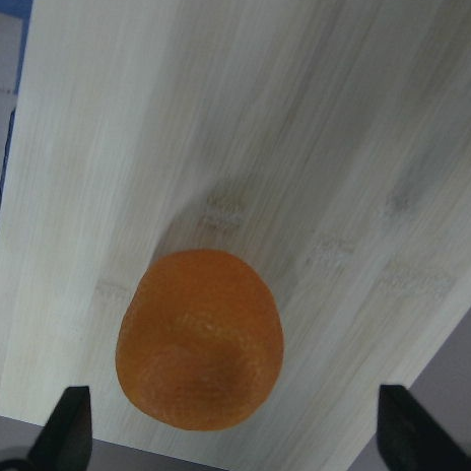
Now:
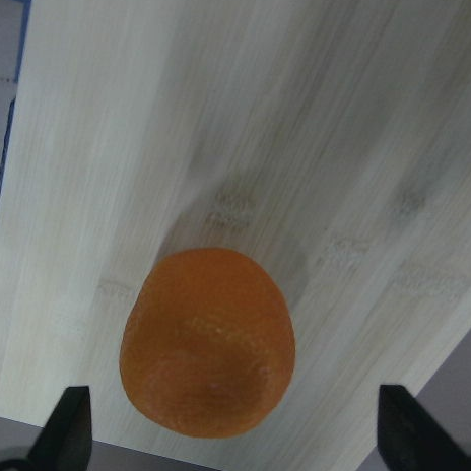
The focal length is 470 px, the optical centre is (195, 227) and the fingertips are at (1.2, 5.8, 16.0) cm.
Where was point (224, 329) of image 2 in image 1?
[214, 326]
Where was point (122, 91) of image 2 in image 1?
[117, 100]
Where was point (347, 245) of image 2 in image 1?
[334, 246]
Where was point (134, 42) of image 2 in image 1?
[128, 52]
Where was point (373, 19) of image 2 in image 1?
[353, 30]
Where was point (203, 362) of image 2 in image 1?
[194, 357]
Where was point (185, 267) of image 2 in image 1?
[177, 267]
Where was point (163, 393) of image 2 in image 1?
[157, 387]
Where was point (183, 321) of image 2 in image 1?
[175, 318]
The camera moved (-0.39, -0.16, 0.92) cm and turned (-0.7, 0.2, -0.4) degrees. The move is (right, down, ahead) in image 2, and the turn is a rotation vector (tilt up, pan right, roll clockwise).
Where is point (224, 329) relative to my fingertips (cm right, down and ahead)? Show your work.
Same point in image 1: (214, 326)
Lens distortion: small
With the camera's turn undone = (214, 326) rotated by (0.7, -0.2, 0.4) degrees = (212, 320)
Disparity in x = 212 - 224 = -12 px
Pixels from centre = 212 - 195 = 17 px
Depth = (focal length * move right - pixels from centre * move ahead) / disparity = (470 * (-0.39) - 17 * 0.92) / (-12) = (-183.3 - 15.64) / (-12) = -198.94 / (-12) = 16.6 cm
Right of the camera = (x - centre x) * depth / focal length = (224 - 195) * 16.6 / 470 = 1.0 cm
Down from the camera = (y - centre y) * depth / focal length = (329 - 227) * 16.6 / 470 = 3.6 cm
Offset = (right, down, depth) - fingertips = (1.0, 3.6, 16.6) - (1.2, 5.8, 16.0) = (-0.2, -2.2, 0.6) cm
Would closing now pinch that exact spot? no
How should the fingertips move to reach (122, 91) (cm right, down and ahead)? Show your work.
Same point in image 1: (117, 100)
Lens distortion: small
With the camera's turn undone = (117, 100) rotated by (0.7, -0.2, 0.4) degrees = (116, 93)
Disparity in x = 116 - 122 = -6 px, too small to triangulate
Depth by eye ≈ 18.1 cm
Right of the camera = (x - centre x) * depth / focal length = (122 - 195) * 18.1 / 470 = -2.8 cm
Down from the camera = (y - centre y) * depth / focal length = (91 - 227) * 18.1 / 470 = -5.2 cm
Offset = (right, down, depth) - fingertips = (-2.8, -5.2, 18.1) - (1.2, 5.8, 16.0) = (-4.0, -11.0, 2.1) cm
Would closing now pinch that exact spot? no
